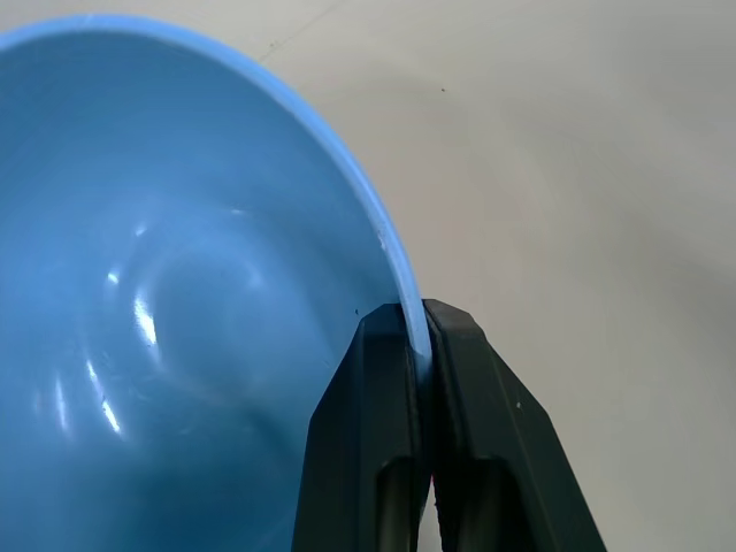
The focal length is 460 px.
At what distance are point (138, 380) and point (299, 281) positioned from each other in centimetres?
6.2

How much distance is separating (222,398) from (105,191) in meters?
0.065

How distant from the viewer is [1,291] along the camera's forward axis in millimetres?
126

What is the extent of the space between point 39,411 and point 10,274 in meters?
0.040

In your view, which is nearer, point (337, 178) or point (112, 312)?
point (337, 178)

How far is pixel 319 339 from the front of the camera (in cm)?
11.8

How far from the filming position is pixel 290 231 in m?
0.114

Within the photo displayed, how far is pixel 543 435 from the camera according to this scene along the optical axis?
2.43 inches

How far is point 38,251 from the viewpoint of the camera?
12.6 cm

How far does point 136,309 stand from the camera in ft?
0.438

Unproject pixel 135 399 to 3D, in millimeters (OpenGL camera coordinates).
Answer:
(-71, -37, -137)

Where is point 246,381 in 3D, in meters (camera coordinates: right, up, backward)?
(-0.034, -0.029, -0.126)

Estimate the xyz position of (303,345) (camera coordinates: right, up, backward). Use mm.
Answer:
(-17, -18, -120)

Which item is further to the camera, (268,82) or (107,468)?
(107,468)

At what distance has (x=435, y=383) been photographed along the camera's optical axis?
7.1 cm

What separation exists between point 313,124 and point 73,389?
4.63 inches

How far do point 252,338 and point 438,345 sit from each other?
69 millimetres

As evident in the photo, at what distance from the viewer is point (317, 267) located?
114 mm

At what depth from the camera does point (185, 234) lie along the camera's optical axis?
12.5 centimetres

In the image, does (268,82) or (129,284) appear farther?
(129,284)

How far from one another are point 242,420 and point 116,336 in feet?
0.155
